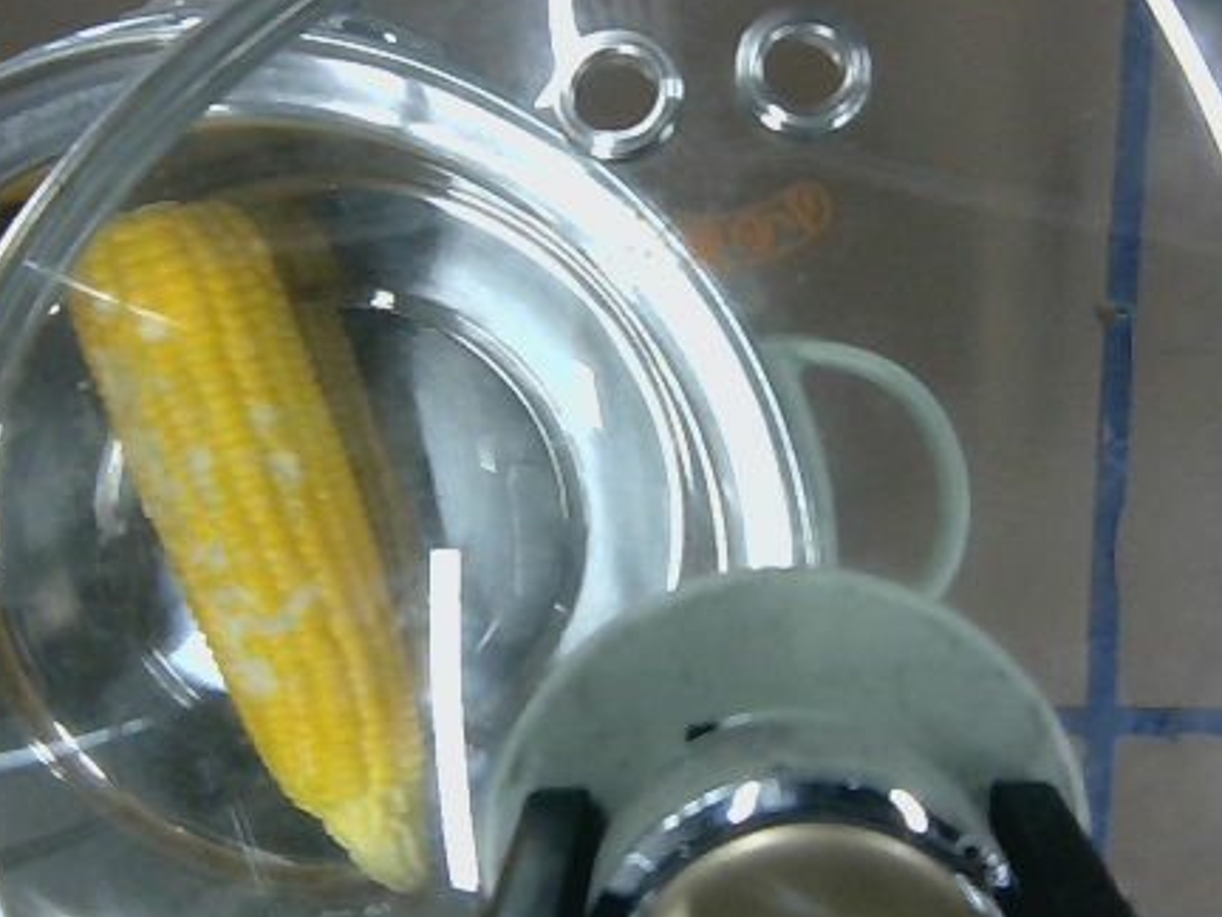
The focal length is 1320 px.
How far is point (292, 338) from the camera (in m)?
0.293
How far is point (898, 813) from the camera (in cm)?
13.3
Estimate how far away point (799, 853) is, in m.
0.129
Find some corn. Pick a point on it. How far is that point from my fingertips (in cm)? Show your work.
Where the fingertips would meet: pixel (787, 856), depth ≈ 16.0 cm
Corn: pixel (196, 355), depth ≈ 28.7 cm
Forward = object depth − fingertip depth = 28.7 − 16.0 = 12.7 cm
Right of the fingertips ≈ -11.9 cm
Down from the fingertips ≈ -6.4 cm
Total distance = √(forward² + right² + down²) = √(12.7² + (-11.9)² + (-6.4)²) = 18.5 cm
